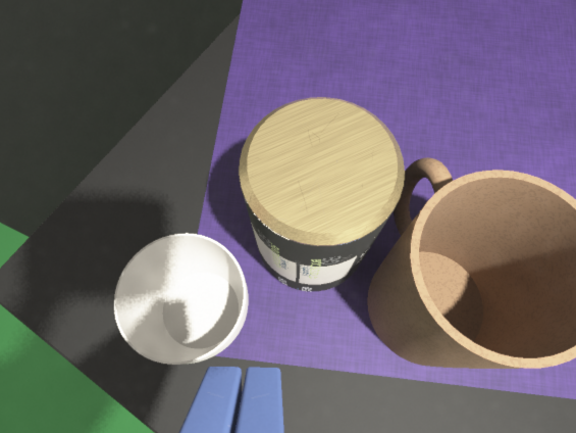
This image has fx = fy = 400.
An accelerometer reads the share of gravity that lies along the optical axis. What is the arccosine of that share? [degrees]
22 degrees
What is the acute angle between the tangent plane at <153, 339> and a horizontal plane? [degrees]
77 degrees
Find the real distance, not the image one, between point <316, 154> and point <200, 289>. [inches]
5.2 inches
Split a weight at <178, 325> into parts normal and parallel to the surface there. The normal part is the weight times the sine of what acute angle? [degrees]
90 degrees
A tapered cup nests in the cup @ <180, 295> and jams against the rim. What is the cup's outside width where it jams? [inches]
2.7 inches
